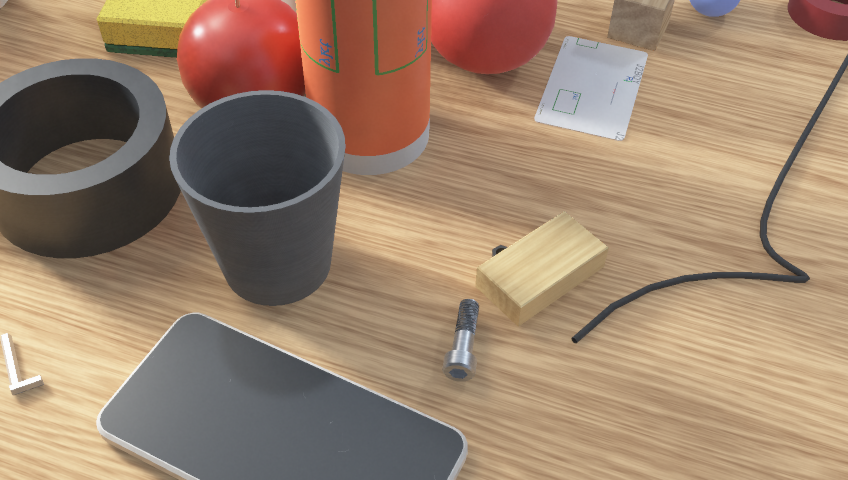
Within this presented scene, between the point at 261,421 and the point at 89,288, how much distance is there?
126 millimetres

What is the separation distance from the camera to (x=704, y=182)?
0.534 meters

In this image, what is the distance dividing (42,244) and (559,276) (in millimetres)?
262

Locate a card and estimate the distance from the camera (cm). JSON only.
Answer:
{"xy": [592, 88], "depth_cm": 58.3}

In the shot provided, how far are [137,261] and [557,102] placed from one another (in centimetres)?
26.1

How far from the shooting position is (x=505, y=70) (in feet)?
1.874

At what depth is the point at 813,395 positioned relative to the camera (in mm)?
445

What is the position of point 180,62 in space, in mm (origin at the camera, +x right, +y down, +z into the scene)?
(-134, -98, 526)

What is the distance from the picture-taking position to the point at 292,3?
602 mm

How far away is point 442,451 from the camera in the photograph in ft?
1.361

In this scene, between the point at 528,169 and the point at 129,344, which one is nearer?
the point at 129,344

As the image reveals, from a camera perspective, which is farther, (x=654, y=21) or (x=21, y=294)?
(x=654, y=21)

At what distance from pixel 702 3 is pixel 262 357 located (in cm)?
37.1

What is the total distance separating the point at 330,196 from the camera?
428mm

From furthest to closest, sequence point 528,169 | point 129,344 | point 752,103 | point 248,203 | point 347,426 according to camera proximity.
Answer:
point 752,103
point 528,169
point 248,203
point 129,344
point 347,426

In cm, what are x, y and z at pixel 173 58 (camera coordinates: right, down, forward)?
(-15.8, -11.4, 59.9)

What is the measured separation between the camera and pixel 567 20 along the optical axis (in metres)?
0.629

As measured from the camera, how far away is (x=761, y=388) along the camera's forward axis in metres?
0.447
